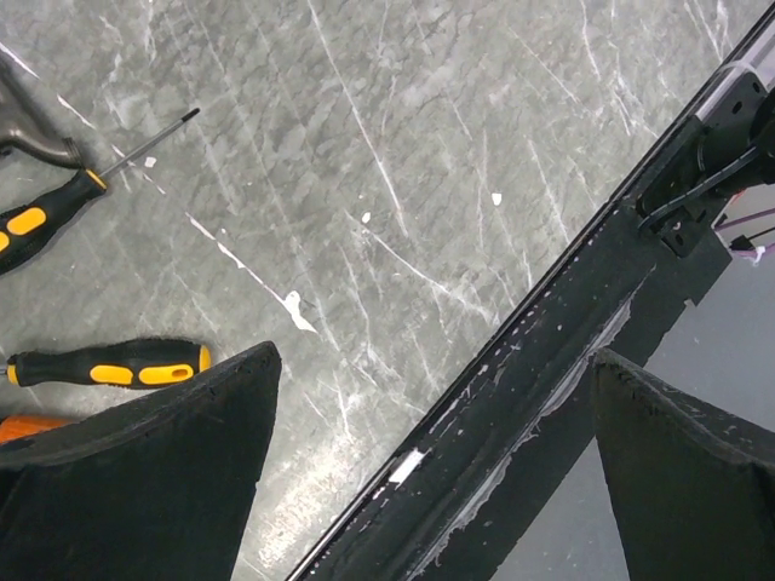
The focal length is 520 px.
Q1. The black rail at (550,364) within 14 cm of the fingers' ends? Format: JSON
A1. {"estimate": false}

